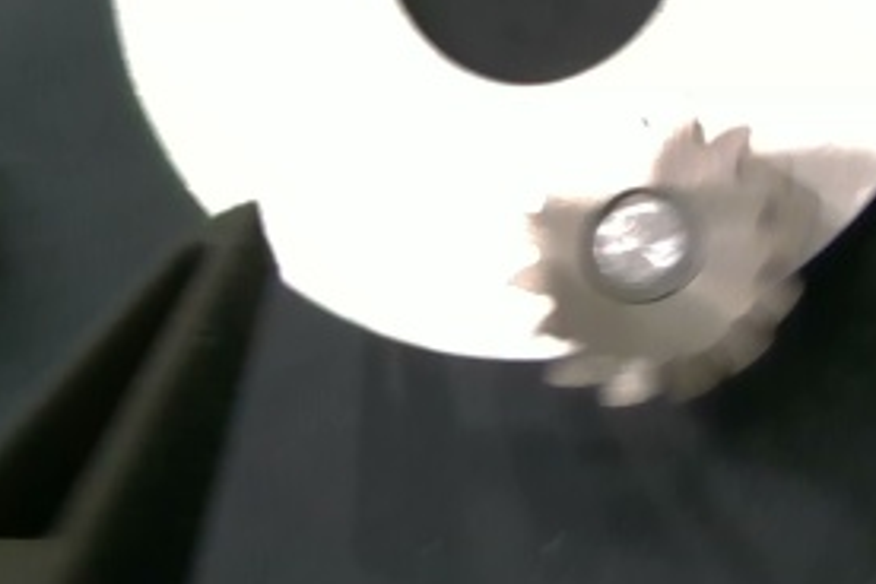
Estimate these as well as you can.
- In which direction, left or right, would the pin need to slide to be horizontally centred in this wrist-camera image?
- left
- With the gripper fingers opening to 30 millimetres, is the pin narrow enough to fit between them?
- yes
